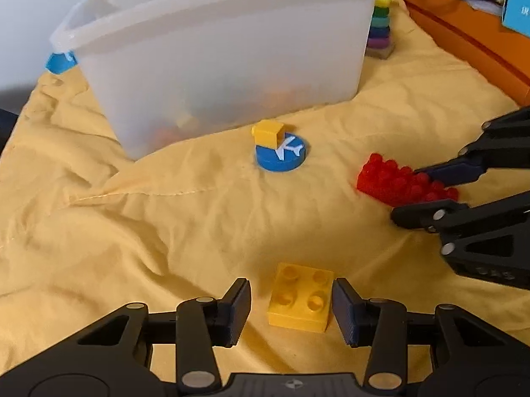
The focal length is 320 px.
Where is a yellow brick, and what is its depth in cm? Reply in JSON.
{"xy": [301, 297], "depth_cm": 15.0}
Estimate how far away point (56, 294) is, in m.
0.16
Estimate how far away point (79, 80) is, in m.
0.32
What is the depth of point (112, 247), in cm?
18.3
